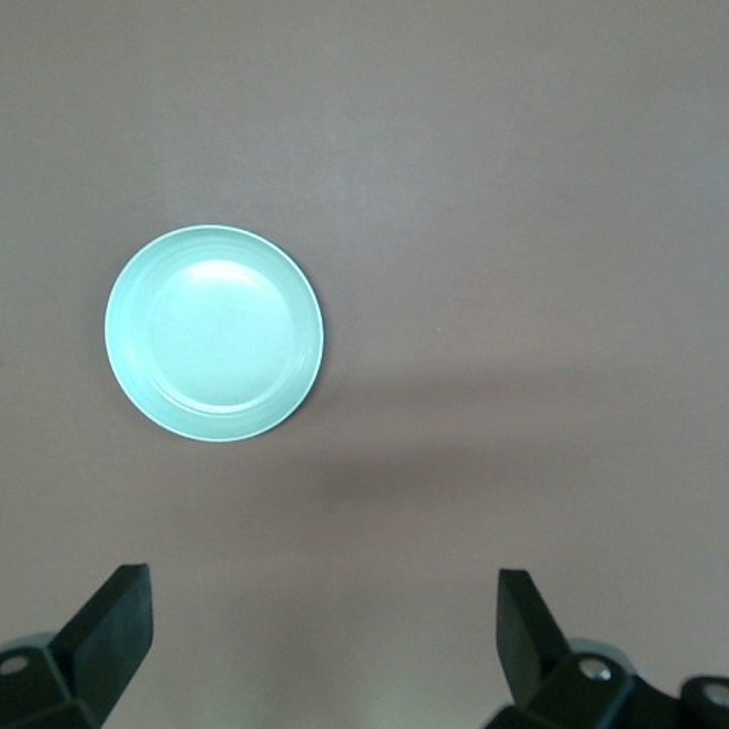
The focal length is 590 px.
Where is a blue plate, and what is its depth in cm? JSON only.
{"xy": [214, 327], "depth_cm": 55.2}
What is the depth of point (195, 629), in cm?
60.6
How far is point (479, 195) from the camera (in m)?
0.54
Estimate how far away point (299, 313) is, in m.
0.54
